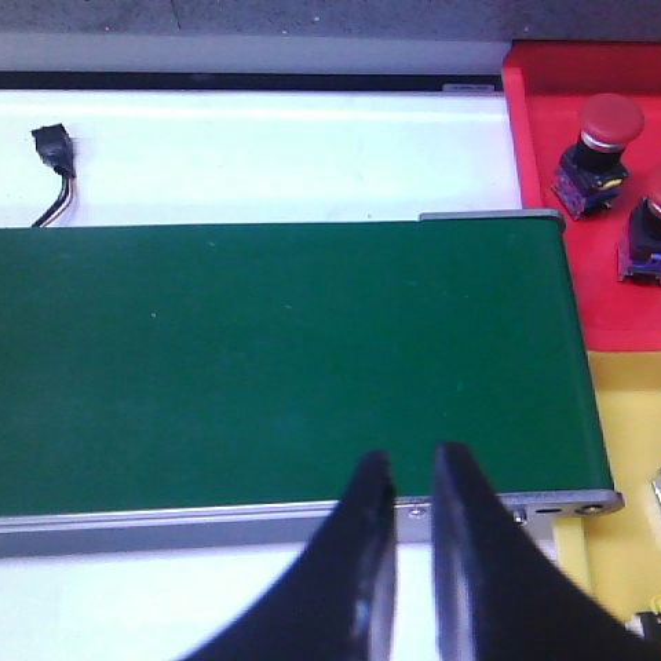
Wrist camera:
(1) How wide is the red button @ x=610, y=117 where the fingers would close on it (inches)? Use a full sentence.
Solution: The width across the red button @ x=610, y=117 works out to 1.4 inches.
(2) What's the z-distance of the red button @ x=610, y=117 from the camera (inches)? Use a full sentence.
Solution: In this image, the depth of the red button @ x=610, y=117 is roughly 15.5 inches.
